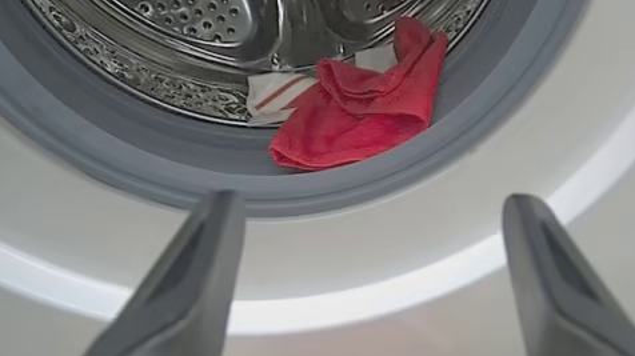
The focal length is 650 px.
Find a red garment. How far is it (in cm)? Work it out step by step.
Pixel: (363, 108)
Opposite edges: (270, 150), (443, 58)
Size in the image = √((443 − 270)² + (150 − 58)²) = 196 px
True size ≈ 10.3 cm
Depth = focal length × true size ÷ size in the image = 650 × 10.3 ÷ 196 = 34.2 cm
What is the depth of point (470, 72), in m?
0.322
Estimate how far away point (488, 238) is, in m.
0.360
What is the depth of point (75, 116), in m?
0.291
